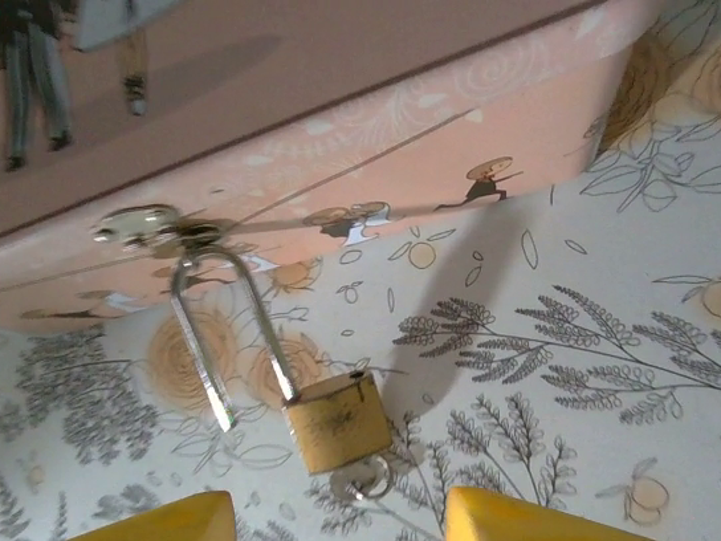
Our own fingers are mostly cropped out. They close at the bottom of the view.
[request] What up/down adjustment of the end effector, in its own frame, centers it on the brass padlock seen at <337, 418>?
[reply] Down: 2.4cm.
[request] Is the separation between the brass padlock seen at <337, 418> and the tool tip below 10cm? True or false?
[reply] True.
